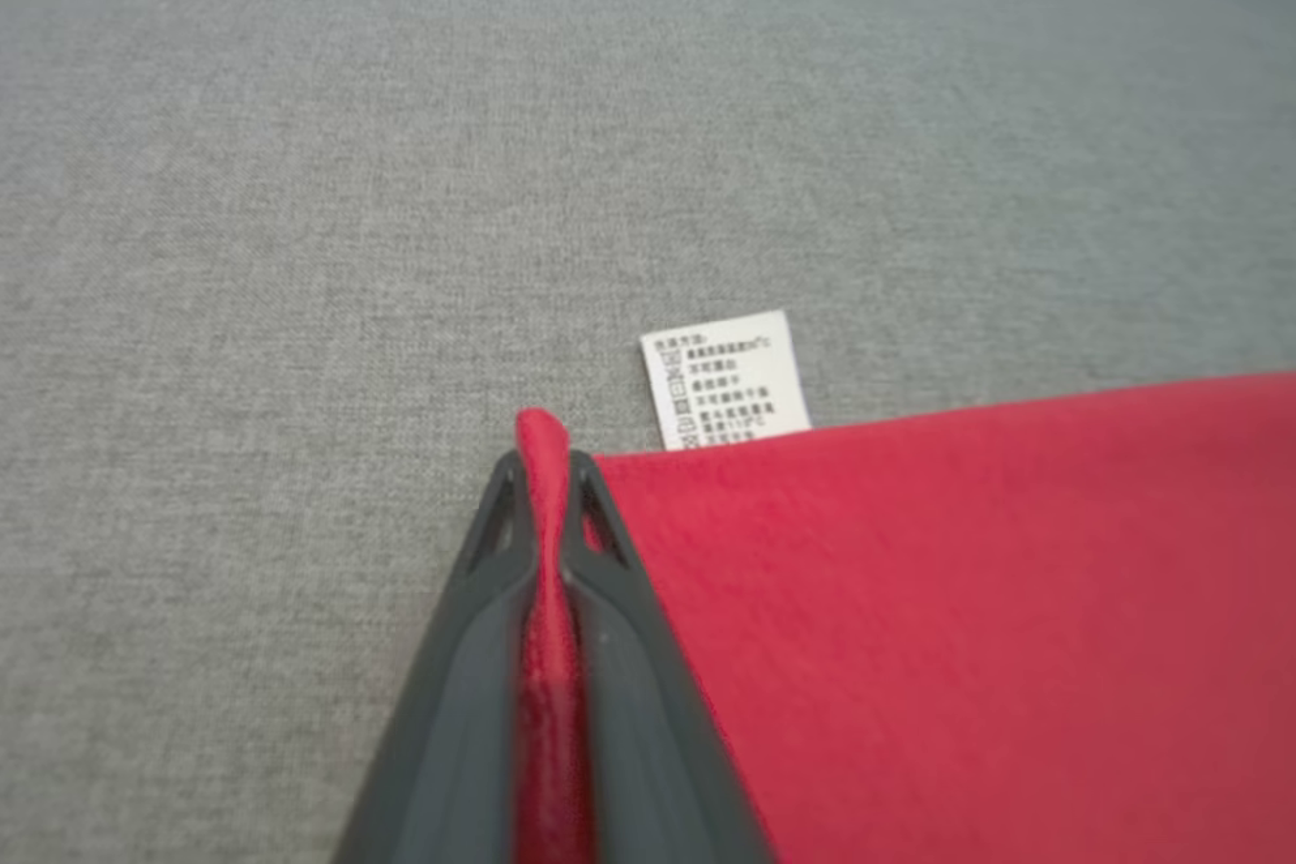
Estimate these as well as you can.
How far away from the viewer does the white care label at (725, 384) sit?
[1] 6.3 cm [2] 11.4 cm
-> 2
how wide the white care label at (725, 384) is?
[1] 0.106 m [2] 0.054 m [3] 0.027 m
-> 3
